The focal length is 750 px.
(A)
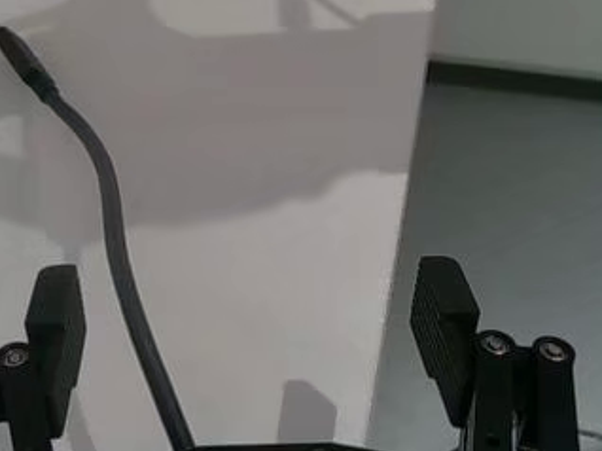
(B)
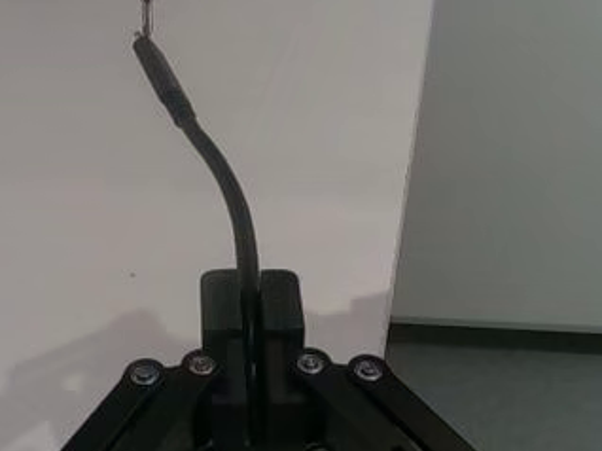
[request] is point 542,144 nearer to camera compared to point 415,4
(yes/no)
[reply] no
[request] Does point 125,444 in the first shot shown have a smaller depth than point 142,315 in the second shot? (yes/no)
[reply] yes
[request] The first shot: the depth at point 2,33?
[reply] 9.9 in
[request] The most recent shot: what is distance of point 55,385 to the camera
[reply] 12.9 in
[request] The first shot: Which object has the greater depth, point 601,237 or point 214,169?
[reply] point 601,237
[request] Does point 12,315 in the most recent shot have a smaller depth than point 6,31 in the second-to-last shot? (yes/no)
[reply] no
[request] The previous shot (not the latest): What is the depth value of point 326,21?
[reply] 10.7 in
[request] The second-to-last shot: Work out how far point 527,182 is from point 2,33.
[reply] 42.2 in
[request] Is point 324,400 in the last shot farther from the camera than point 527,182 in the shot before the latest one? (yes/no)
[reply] no
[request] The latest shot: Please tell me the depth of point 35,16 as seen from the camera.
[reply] 24.3 in
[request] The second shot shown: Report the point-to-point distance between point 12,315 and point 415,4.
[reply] 14.8 in
